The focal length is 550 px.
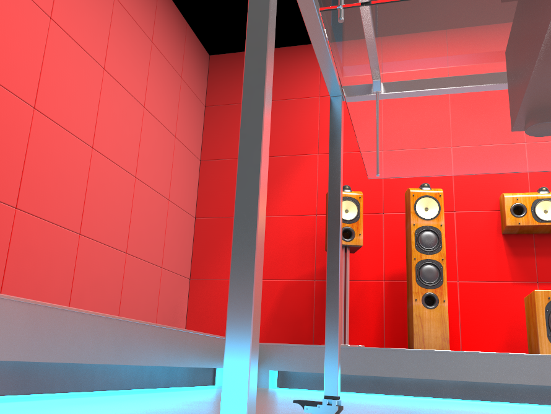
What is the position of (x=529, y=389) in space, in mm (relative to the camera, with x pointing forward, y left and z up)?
(2997, -1373, -986)

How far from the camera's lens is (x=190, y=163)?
4407mm

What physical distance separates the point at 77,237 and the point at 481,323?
104 inches

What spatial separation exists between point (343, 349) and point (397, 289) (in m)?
0.95

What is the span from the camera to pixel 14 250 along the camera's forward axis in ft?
8.04

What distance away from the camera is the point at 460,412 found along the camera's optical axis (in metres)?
1.94

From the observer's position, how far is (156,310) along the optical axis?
3764 millimetres

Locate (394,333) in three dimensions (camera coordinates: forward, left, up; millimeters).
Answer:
(3820, -820, -877)

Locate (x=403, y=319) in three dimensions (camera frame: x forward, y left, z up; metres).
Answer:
(3.83, -0.89, -0.78)

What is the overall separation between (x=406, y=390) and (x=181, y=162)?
2301mm

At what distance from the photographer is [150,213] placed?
12.2ft

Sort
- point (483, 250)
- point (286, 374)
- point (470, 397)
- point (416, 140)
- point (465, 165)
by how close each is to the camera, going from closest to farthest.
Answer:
point (416, 140)
point (465, 165)
point (470, 397)
point (286, 374)
point (483, 250)

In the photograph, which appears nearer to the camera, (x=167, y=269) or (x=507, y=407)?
(x=507, y=407)

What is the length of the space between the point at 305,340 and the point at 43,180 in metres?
2.17

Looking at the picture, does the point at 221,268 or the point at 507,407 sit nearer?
the point at 507,407

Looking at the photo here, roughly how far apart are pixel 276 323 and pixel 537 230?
190 cm

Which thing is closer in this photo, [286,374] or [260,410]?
[260,410]

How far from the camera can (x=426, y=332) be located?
324 cm

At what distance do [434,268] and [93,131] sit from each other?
2159 mm

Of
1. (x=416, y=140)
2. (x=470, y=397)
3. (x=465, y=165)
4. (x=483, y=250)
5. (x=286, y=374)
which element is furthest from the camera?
(x=483, y=250)

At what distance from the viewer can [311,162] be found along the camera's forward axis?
4.34 m

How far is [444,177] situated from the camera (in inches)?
159

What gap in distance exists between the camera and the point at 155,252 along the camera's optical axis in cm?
376
